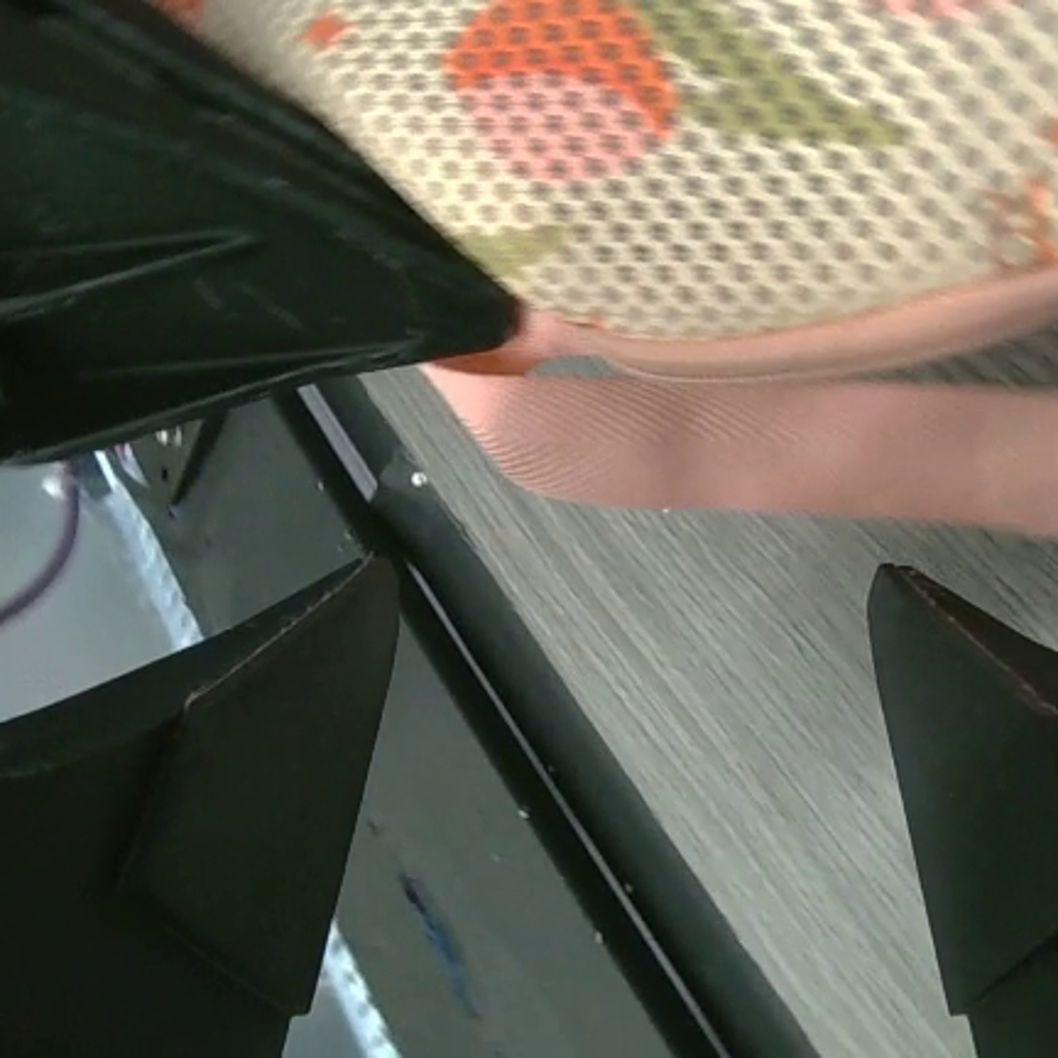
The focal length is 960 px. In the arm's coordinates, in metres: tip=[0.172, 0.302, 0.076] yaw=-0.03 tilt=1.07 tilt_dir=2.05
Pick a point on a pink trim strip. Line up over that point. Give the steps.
Pink trim strip: at (887, 459)
Where the gripper would land: (833, 558)
Offset right in the image ≈ 0.016 m
Offset up in the image ≈ 0.020 m
Image right, in the arm's axes = (cos(yaw), sin(yaw)) = (cos(-0.03), sin(-0.03)) = (1.000, -0.030)
Image up, in the arm's axes = (-sin(yaw), cos(yaw)) = (0.030, 1.000)
Move = offset right × image right + offset up × image up = 0.016 × (1.000, -0.030) + 0.020 × (0.030, 1.000) = (0.017, 0.020) m
New position = tip + move = (0.172, 0.302) + (0.017, 0.020) = (0.189, 0.322) m
Length of the move = √(0.017² + 0.020²) = 0.026 m
Lined up before the move (within 0.02 m)? 0.026 ≥ 0.02, so no
